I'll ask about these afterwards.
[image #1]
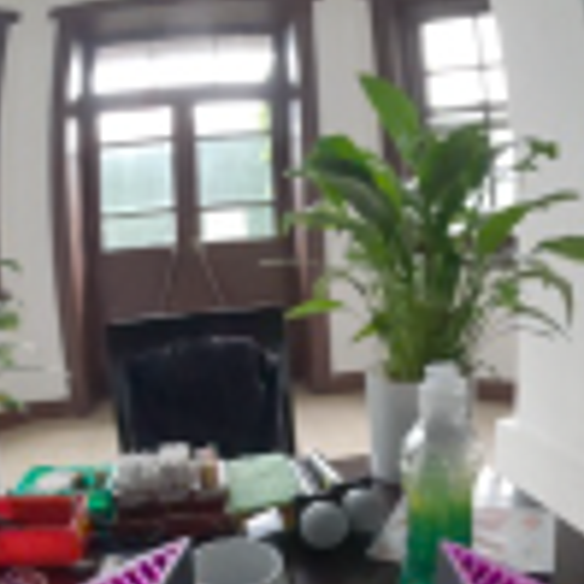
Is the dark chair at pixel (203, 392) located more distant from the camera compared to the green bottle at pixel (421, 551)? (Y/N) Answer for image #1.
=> Y
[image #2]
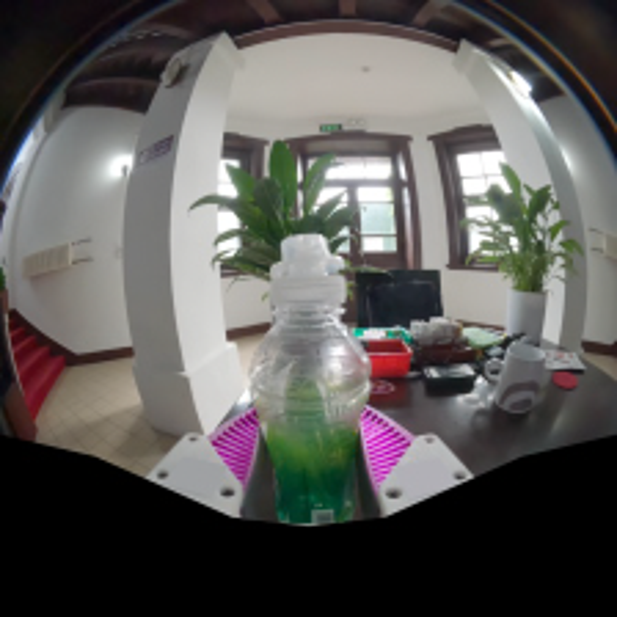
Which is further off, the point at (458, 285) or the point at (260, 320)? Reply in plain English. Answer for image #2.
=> The point at (260, 320), by depth.
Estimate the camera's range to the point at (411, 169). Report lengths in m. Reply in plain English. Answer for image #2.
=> About 2.908 meters.
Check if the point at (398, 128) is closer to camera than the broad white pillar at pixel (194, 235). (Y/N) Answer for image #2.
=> N
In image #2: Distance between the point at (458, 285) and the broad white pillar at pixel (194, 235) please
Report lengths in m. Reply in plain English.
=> Just about 3.421 meters.
